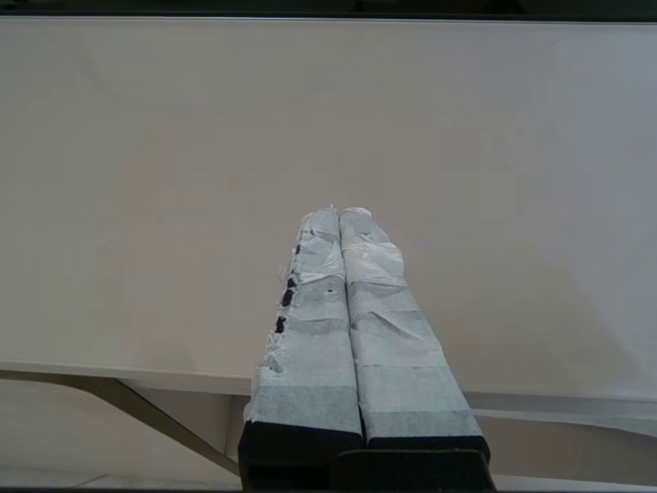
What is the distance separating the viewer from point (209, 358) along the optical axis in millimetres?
218

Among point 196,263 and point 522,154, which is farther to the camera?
point 522,154

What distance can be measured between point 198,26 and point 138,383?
0.903 feet

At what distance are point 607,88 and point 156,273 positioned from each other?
1.045ft

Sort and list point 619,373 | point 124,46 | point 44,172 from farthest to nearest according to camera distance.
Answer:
point 124,46
point 44,172
point 619,373

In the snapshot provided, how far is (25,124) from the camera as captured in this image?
11.73 inches

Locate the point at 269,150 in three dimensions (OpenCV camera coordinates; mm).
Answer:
(-38, -61, 290)

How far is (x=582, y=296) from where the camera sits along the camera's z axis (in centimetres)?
24.2

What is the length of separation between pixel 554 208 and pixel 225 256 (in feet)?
0.619

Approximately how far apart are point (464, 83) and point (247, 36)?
0.543 ft

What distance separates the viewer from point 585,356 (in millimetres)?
225

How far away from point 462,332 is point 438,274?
1.31 inches

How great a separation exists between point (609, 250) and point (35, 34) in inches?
16.94

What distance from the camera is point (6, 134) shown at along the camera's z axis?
0.961 feet

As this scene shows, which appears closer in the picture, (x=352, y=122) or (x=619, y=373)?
(x=619, y=373)

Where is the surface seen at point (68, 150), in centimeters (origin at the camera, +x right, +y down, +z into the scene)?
(-16.9, -6.2, 28.7)

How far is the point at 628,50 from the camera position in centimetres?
34.6

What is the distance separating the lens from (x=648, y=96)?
1.053 feet

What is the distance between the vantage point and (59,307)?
23.0cm

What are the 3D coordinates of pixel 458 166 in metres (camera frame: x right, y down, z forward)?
(0.079, -0.049, 0.286)

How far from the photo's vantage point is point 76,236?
0.253 meters

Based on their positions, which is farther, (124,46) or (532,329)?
(124,46)

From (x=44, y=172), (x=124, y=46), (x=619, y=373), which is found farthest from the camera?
(x=124, y=46)
